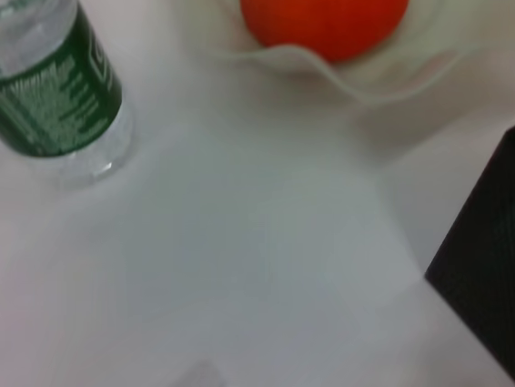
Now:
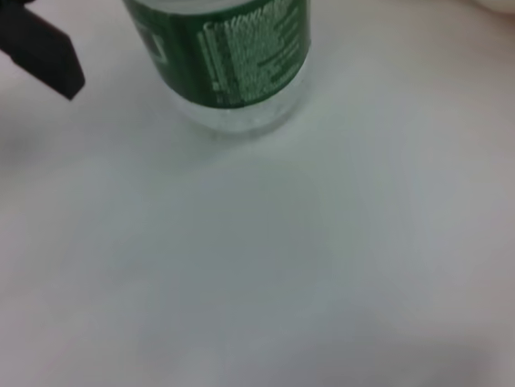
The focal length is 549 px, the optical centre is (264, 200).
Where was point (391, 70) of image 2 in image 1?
[205, 122]
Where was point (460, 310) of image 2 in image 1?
[252, 305]
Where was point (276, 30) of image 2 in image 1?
[63, 91]
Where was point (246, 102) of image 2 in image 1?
[63, 150]
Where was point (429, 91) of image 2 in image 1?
[233, 135]
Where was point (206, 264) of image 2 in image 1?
[45, 290]
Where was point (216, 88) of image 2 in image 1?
[31, 141]
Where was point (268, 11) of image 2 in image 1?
[47, 76]
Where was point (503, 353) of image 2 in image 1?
[284, 336]
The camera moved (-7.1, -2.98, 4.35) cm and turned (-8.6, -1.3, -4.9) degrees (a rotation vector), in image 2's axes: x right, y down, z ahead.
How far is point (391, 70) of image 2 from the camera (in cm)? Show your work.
Same point in image 1: (205, 122)
Lens distortion: small
With the camera's turn undone = (205, 122) rotated by (8.6, 1.3, 4.9) degrees = (226, 31)
Parallax in x = 226 - 391 = -165 px
Pixels from centre = 226 - 264 = -38 px
Depth = (focal length * move right - pixels from centre * move ahead) / parallax = (549 * (-7.1) - (-38) * 4.35) / (-165) = (-3897.9 - (-165.3)) / (-165) = -3732.6 / (-165) = 22.6 cm
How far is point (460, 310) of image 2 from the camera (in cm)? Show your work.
Same point in image 1: (252, 305)
Lens distortion: small
With the camera's turn undone = (252, 305) rotated by (8.6, 1.3, 4.9) degrees = (259, 221)
Parallax in x = 259 - 460 = -201 px
Pixels from centre = 259 - 264 = -5 px
Depth = (focal length * move right - pixels from centre * move ahead) / parallax = (549 * (-7.1) - (-5) * 4.35) / (-201) = (-3897.9 - (-21.75)) / (-201) = -3876.15 / (-201) = 19.3 cm
